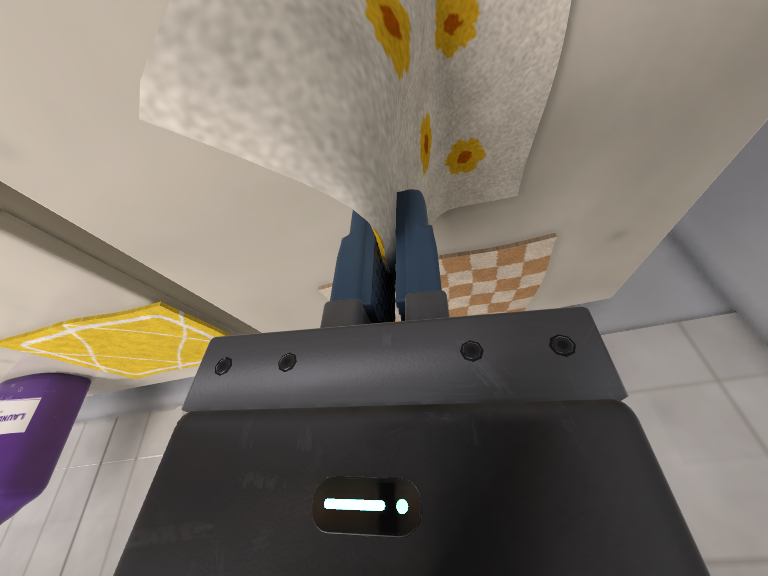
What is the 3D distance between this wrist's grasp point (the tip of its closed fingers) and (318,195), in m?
0.155

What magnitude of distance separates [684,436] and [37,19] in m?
0.763

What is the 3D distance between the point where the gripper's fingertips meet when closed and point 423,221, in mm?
30

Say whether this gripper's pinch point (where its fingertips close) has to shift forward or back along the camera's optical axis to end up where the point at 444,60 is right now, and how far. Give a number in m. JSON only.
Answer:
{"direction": "forward", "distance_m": 0.040}

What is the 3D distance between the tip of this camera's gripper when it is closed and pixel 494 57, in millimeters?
137

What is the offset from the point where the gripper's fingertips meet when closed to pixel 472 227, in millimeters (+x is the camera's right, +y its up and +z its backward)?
(91, 39, -185)

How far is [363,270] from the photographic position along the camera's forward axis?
3.62 inches

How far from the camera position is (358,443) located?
0.181ft

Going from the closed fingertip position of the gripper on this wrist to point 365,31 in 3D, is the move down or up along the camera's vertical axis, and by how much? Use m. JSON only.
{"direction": "up", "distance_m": 0.048}

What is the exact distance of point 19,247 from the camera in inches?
10.92

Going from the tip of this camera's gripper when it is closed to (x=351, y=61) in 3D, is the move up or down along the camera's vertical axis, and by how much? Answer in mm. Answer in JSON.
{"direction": "up", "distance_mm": 34}

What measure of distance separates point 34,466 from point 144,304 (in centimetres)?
41.0

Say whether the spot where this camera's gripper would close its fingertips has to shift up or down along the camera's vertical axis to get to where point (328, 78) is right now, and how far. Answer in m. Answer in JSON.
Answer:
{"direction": "up", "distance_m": 0.025}

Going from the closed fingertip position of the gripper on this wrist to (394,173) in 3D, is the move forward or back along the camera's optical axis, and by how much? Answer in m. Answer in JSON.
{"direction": "back", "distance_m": 0.030}

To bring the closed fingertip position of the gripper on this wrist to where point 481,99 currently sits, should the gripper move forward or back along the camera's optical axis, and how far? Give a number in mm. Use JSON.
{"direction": "forward", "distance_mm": 67}

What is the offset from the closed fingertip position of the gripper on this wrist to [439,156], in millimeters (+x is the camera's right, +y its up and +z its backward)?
(37, 74, -91)

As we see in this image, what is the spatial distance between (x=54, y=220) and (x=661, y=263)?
0.911 m

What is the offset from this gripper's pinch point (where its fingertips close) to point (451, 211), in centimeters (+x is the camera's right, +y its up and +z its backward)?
(6.3, 5.0, -16.2)

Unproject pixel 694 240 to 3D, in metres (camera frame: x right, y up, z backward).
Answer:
(0.570, 0.087, -0.528)

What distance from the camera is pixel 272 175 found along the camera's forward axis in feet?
0.777
